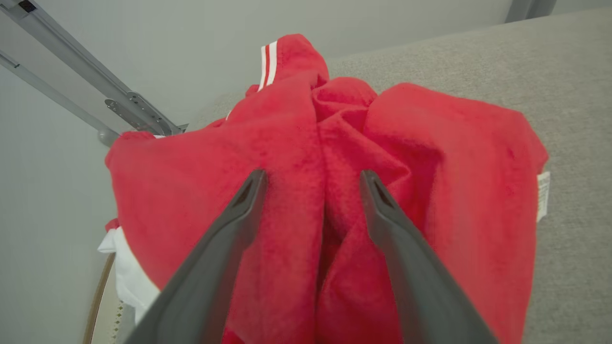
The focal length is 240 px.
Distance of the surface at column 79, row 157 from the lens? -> In this image, the depth of the surface at column 79, row 157 is roughly 46.3 centimeters.
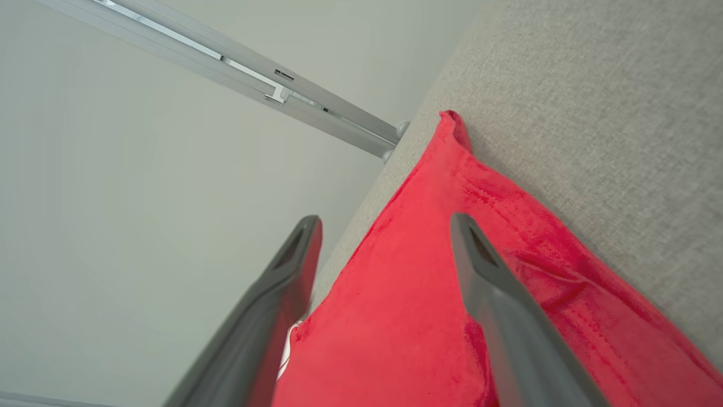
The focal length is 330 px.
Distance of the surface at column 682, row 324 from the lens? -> In this image, the depth of the surface at column 682, row 324 is roughly 9.3 centimeters.
